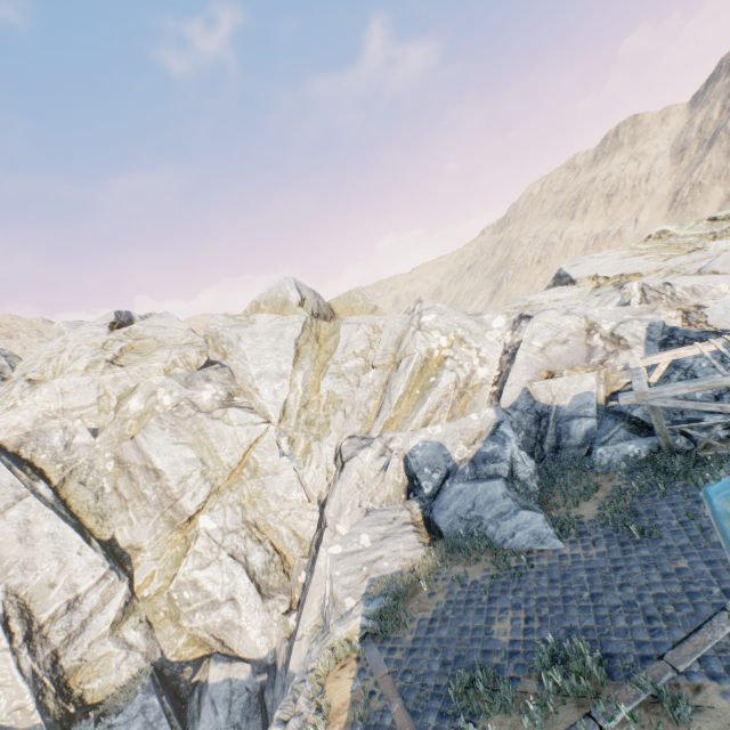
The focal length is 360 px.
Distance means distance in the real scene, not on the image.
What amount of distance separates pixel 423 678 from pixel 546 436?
9.49 m

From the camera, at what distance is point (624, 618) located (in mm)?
6355

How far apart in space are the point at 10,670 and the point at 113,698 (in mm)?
4048

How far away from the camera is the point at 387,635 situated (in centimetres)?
802

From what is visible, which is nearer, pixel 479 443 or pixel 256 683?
pixel 479 443

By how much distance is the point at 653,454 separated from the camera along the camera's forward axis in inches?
417

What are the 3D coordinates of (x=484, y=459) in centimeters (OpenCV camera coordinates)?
(405, 319, 1239)

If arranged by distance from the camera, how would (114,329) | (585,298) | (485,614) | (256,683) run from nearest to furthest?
(485,614) < (256,683) < (585,298) < (114,329)

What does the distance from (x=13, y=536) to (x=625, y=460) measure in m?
24.8

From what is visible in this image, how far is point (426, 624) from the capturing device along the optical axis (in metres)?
7.92

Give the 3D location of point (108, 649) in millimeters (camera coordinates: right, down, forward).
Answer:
(-11137, 12378, 15875)

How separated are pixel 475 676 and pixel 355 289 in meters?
24.9

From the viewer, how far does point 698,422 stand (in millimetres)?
10594

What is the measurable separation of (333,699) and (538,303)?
23.0 m

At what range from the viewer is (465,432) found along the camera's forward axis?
13.6m

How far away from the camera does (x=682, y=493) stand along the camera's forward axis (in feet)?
28.8

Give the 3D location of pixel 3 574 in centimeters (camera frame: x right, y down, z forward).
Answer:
(-1571, 911, 1588)

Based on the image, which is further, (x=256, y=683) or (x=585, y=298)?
(x=585, y=298)

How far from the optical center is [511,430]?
12.6 metres

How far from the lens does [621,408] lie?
489 inches

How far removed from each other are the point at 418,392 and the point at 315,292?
13.8 meters

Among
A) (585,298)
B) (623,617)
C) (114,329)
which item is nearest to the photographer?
(623,617)
